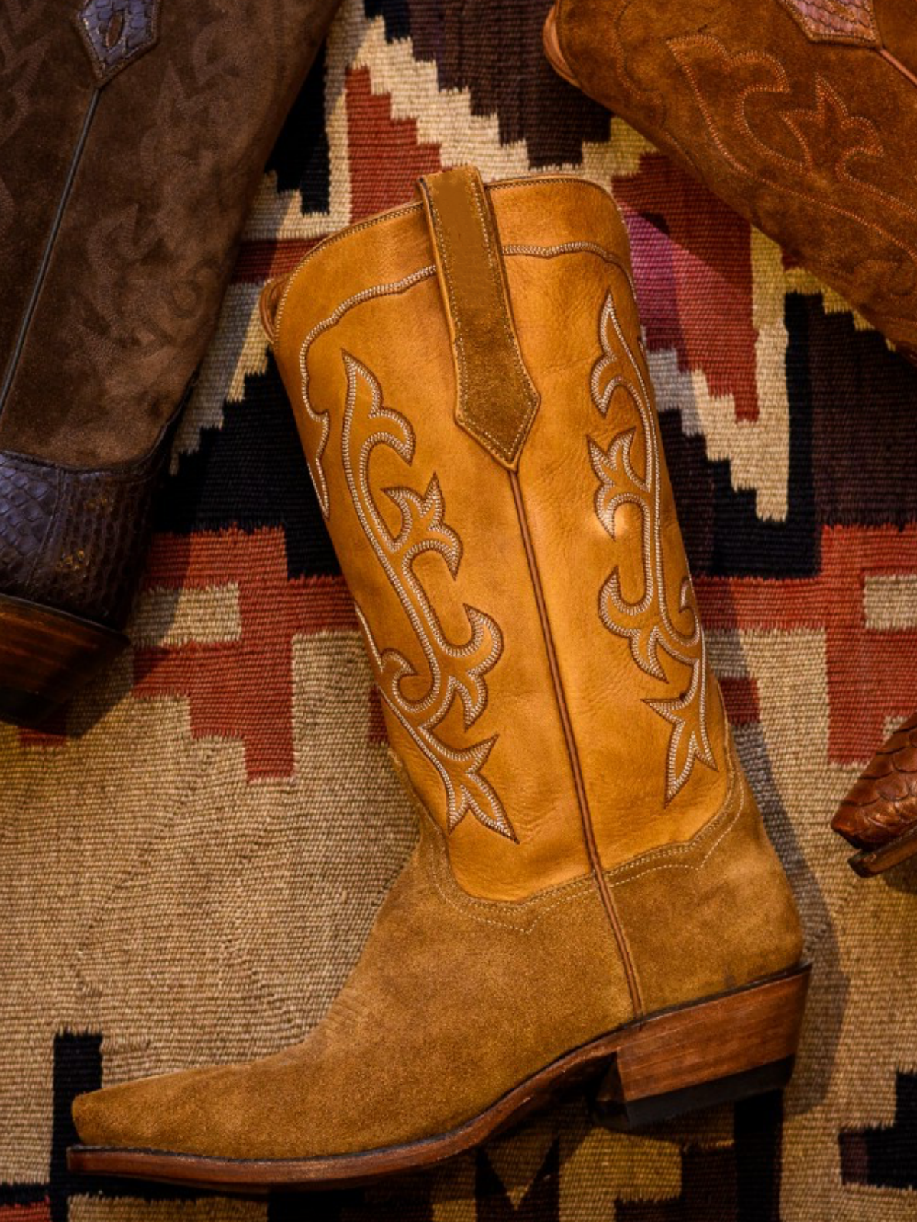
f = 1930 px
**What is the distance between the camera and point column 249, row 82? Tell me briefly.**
The depth of point column 249, row 82 is 819 mm.

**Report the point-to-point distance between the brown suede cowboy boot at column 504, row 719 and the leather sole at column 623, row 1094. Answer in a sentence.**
The straight-line distance between the brown suede cowboy boot at column 504, row 719 and the leather sole at column 623, row 1094 is 157 mm.

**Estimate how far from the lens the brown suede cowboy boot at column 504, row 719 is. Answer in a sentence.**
In this image, the depth of the brown suede cowboy boot at column 504, row 719 is roughly 760 mm.

